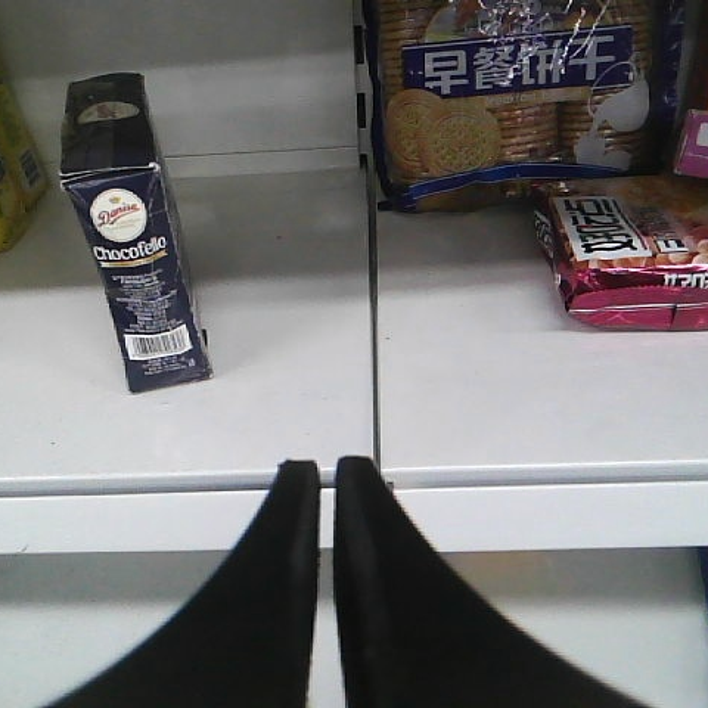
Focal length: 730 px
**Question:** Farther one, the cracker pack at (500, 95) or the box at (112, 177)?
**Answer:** cracker pack

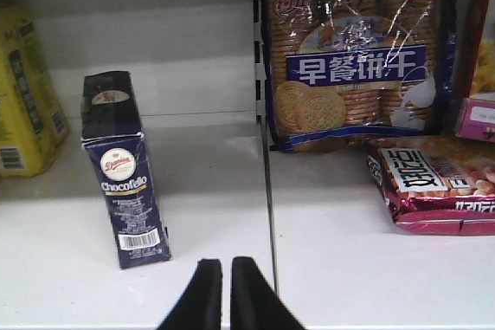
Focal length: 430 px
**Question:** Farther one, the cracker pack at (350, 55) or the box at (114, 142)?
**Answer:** cracker pack

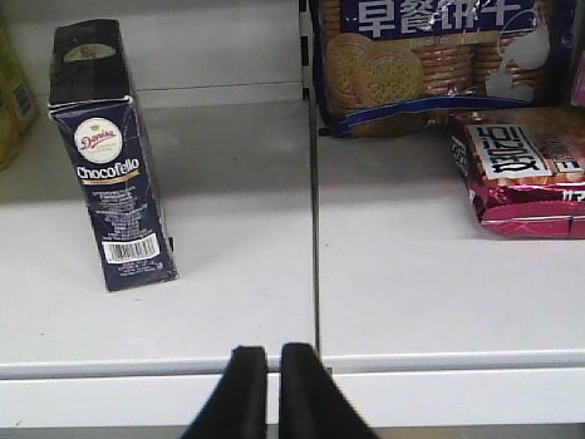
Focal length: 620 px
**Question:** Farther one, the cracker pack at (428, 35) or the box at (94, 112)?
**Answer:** cracker pack

